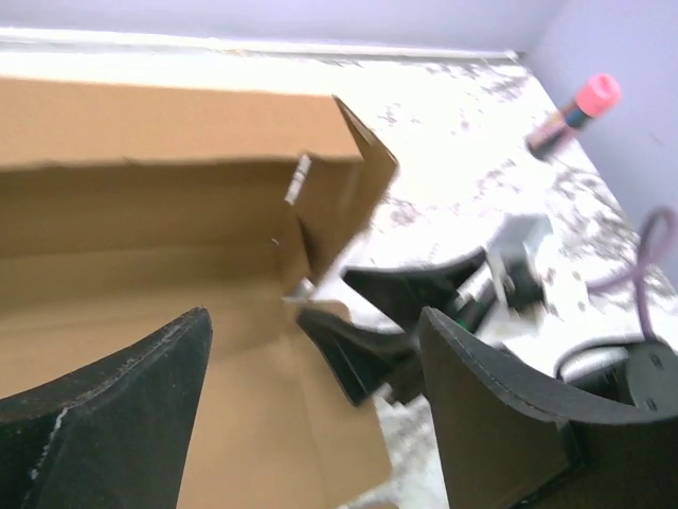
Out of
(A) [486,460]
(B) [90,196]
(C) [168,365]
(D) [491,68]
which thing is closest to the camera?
(A) [486,460]

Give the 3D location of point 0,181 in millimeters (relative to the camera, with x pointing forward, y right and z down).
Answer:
(282, -211, -45)

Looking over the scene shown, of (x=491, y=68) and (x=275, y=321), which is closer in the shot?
(x=275, y=321)

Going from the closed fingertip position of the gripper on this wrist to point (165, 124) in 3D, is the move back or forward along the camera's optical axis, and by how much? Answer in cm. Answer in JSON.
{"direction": "forward", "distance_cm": 9.4}

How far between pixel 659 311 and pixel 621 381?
497 mm

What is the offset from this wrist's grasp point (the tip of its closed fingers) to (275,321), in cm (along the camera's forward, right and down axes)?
(26.2, -4.8, 4.0)

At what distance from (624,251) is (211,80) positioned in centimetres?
59.8

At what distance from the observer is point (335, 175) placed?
12.45 inches

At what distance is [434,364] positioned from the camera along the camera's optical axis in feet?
0.41

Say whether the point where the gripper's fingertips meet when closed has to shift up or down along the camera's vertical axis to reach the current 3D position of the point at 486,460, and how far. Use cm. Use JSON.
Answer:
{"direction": "down", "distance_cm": 1.7}

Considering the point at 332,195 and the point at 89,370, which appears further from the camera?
the point at 332,195

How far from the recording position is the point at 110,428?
80 millimetres

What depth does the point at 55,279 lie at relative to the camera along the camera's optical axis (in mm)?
358

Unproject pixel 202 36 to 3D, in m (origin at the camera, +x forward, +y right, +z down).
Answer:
(0.546, -0.163, -0.259)

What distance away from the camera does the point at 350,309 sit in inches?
17.46

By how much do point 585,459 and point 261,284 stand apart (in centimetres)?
38.2

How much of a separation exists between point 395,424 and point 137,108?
12.71 inches

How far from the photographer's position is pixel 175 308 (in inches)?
15.06

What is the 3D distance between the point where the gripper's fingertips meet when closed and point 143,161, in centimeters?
13.7

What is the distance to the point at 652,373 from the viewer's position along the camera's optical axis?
226 mm

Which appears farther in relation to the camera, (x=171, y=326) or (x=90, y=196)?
(x=90, y=196)

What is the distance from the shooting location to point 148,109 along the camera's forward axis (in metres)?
0.24

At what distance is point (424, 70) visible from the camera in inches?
26.56

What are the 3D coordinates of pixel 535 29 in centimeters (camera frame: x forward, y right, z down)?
(77.7, 33.2, -38.1)

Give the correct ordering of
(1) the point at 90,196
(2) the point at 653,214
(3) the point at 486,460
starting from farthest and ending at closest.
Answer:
(2) the point at 653,214
(1) the point at 90,196
(3) the point at 486,460

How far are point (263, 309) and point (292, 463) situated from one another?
0.431 ft

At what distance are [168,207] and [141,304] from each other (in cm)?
8.7
